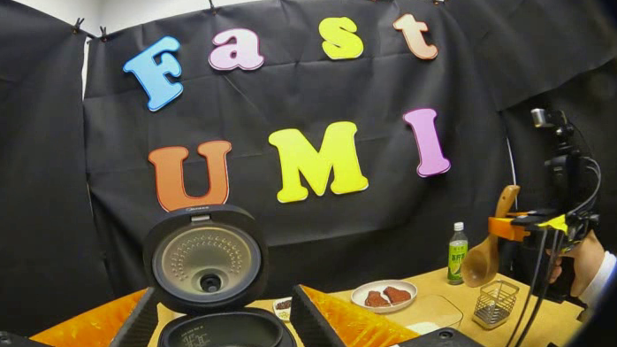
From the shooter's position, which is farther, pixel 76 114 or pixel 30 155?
pixel 76 114

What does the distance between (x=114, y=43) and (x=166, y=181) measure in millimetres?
792

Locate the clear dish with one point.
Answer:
[435, 312]

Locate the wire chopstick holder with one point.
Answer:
(496, 303)

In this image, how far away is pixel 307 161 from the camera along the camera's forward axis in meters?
1.056

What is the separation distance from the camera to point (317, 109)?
108.2 centimetres

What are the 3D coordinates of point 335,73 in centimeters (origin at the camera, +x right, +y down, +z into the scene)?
(13.1, -46.2, 109.9)

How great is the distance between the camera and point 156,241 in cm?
39.7

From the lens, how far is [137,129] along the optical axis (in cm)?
95.6

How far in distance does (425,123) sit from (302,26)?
0.696 m

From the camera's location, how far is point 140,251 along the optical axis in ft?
2.981

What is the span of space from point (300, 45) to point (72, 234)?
124.9cm

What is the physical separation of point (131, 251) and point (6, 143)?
67.0cm

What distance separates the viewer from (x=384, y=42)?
1130 millimetres

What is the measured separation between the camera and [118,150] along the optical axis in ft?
2.998

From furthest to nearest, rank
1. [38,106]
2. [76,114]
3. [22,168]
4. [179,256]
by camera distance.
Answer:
[76,114]
[38,106]
[22,168]
[179,256]

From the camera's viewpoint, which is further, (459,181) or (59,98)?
(459,181)

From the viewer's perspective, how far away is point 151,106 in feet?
3.185

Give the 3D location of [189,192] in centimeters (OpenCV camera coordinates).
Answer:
(-43.7, 8.3, 97.5)
